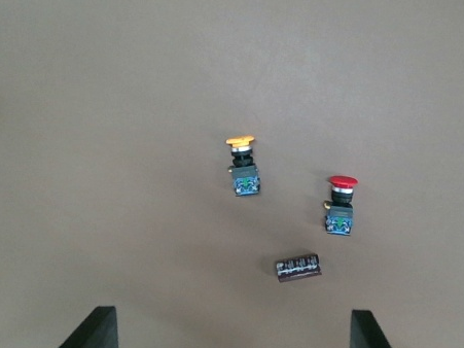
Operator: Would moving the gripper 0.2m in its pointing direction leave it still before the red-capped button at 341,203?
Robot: yes
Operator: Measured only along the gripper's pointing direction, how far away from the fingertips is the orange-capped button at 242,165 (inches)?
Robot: 15.5in
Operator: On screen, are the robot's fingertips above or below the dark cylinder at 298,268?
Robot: below
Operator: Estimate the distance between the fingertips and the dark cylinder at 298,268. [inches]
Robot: 16.1in
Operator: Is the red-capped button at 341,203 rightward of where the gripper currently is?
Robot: yes
